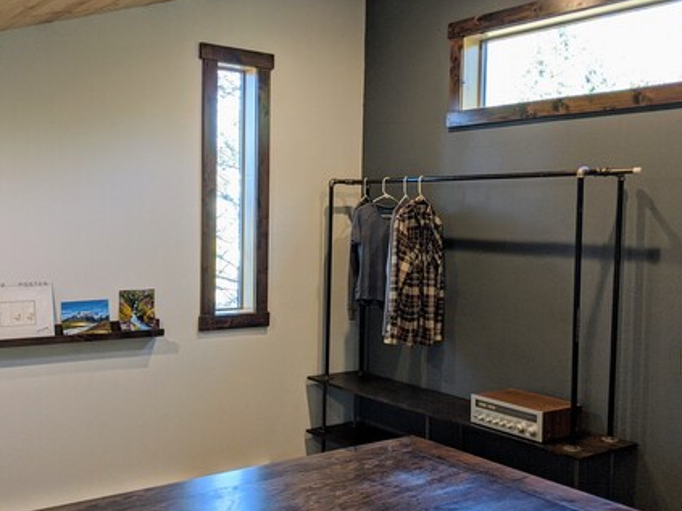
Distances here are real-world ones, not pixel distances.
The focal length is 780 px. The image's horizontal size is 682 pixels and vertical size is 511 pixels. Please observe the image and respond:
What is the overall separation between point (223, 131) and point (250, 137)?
0.54ft

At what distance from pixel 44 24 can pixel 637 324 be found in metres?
3.04

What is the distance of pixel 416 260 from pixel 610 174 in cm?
114

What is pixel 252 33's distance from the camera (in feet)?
14.2

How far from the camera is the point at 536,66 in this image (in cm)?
383

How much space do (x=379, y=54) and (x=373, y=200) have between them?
0.89 meters

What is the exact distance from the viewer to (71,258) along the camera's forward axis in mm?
3845

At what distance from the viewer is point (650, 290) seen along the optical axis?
328 centimetres

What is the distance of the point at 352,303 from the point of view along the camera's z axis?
459 centimetres

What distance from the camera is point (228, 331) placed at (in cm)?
435

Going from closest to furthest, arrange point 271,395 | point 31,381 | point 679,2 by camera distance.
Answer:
point 679,2
point 31,381
point 271,395

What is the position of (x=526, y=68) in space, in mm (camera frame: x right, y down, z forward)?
(925, -934, 3883)

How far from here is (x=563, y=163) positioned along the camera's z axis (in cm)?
363

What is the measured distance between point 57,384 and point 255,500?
7.49 feet

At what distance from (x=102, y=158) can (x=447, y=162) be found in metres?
1.81

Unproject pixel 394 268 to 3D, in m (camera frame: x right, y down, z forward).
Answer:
(0.27, 0.07, 3.97)

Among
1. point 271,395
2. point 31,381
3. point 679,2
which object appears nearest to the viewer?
point 679,2

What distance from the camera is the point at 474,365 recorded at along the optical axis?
161 inches

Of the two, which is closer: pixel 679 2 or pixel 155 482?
pixel 679 2

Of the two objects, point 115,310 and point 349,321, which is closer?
point 115,310

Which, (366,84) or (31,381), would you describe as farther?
(366,84)

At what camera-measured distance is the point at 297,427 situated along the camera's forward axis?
4670 mm

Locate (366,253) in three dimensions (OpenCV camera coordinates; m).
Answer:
(0.14, -0.01, 4.28)
